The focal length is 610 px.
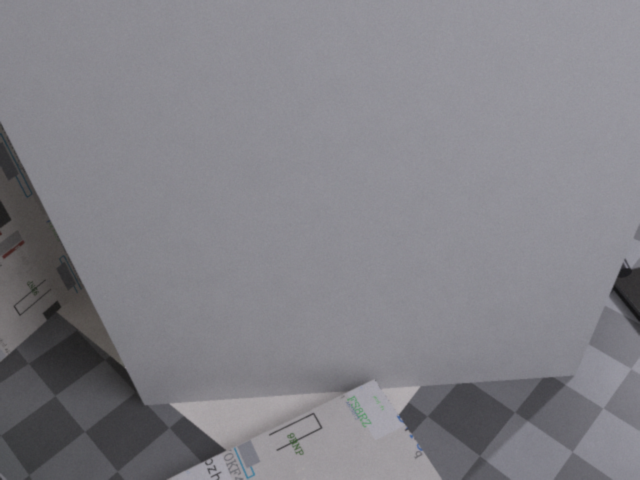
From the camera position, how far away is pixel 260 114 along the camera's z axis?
280mm

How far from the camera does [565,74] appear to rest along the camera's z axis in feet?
0.893

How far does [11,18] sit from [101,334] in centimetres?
31.2

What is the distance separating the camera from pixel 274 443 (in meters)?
0.402

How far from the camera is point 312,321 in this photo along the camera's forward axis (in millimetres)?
390

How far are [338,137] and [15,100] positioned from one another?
0.146m

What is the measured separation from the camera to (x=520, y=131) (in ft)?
0.961

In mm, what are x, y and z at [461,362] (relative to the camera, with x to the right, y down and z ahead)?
(100, 87, 430)

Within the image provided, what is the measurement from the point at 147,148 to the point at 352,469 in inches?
9.28

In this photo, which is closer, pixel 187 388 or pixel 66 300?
pixel 187 388

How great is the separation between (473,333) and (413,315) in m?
0.048

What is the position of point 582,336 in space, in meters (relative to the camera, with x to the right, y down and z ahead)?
(0.178, 0.066, 0.414)

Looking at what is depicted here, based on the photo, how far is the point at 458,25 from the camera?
254 millimetres

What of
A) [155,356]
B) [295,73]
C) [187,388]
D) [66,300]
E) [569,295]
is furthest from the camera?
[66,300]

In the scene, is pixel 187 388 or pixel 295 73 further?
pixel 187 388

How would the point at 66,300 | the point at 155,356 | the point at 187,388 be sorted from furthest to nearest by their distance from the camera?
1. the point at 66,300
2. the point at 187,388
3. the point at 155,356

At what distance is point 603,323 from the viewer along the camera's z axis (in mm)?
479

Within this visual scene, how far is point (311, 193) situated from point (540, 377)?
0.812 ft

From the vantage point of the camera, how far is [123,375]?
0.472 m

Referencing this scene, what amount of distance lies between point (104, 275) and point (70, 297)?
203mm

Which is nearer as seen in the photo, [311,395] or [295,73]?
[295,73]

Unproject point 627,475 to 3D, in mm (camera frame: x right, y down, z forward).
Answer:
(199, 152, 394)

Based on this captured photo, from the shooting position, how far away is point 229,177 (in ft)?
1.001
